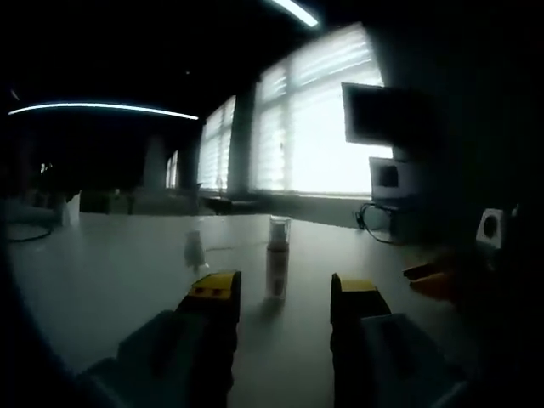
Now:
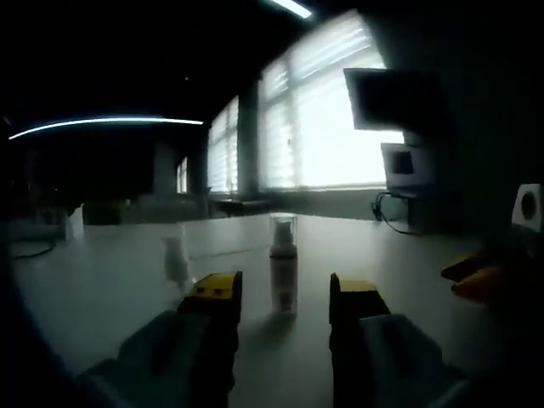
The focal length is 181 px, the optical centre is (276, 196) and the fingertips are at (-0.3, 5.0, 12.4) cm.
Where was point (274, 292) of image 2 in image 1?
[268, 283]
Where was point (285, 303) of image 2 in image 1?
[277, 288]
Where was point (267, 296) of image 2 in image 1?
[261, 287]
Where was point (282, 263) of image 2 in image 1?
[279, 257]
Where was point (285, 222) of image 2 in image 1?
[280, 223]
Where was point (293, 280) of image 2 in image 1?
[286, 272]
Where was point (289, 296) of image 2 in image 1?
[281, 283]
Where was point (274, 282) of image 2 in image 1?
[270, 274]
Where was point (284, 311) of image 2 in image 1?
[276, 296]
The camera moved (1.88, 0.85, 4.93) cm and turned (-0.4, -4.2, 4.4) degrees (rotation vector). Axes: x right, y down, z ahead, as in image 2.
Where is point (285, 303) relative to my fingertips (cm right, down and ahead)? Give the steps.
Same point in image 1: (277, 288)
Lens distortion: too large to triangulate
Depth by eye ≈ 17.4 cm
Right of the camera ≈ 0.9 cm
Down from the camera ≈ 11.7 cm
Offset = (right, down, depth) - fingertips = (0.9, 11.7, 17.4) - (-0.3, 5.0, 12.4) = (1.2, 6.7, 5.0) cm
Is that point where the fingertips would close? no
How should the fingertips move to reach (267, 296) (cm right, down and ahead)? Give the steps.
Same point in image 1: (261, 287)
Lens distortion: noticeable, but triangulation still works here
Corrected for the turn = (261, 287) rotated by (0.4, 4.2, -4.4) degrees = (281, 286)
Disparity in x = 281 - 267 = 14 px
Pixels from centre = 281 - 276 = 5 px
Depth = (focal length · move right - pixels from centre · move ahead) / disparity = (181 · 1.88 - 5 · 4.93) / 14 = (340.28 - 24.65) / 14 = 315.63 / 14 = 22.5 cm
Right of the camera ≈ -1.3 cm
Down from the camera ≈ 13.9 cm
Offset = (right, down, depth) - fingertips = (-1.3, 13.9, 22.5) - (-0.3, 5.0, 12.4) = (-1.0, 8.9, 10.1) cm
Is that point where the fingertips would close? no
